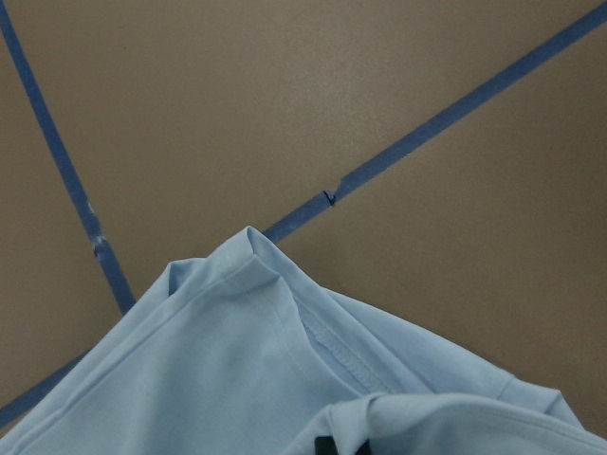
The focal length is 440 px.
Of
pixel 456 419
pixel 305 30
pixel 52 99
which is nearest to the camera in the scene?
pixel 456 419

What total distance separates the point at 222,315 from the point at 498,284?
13.7 centimetres

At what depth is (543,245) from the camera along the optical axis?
0.211m

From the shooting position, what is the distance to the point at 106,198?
27.4 cm

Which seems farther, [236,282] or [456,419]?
[236,282]

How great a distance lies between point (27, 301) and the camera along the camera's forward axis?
0.260 meters

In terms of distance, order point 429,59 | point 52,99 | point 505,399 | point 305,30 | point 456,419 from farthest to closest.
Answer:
point 52,99 → point 305,30 → point 429,59 → point 505,399 → point 456,419

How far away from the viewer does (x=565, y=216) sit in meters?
0.213

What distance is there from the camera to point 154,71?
30.2 cm

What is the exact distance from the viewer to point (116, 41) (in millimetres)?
319

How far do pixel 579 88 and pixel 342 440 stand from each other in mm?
214

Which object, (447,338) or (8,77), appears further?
(8,77)

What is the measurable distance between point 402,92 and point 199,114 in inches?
5.00

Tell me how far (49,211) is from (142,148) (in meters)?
0.072

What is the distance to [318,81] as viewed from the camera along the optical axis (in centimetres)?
27.0

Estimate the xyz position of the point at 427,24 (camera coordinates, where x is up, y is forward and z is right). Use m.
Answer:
(0.123, 0.267, 0.075)

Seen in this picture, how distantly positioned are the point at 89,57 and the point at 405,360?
29.9cm

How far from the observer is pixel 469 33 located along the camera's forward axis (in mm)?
259

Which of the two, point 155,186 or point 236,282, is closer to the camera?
point 236,282

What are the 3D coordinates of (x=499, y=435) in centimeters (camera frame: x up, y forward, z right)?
(-7.9, 16.4, 7.3)

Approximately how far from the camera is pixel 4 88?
0.327m

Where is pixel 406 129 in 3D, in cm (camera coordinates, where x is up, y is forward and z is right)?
(5.4, 24.6, 5.7)

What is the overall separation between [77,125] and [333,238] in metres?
0.198
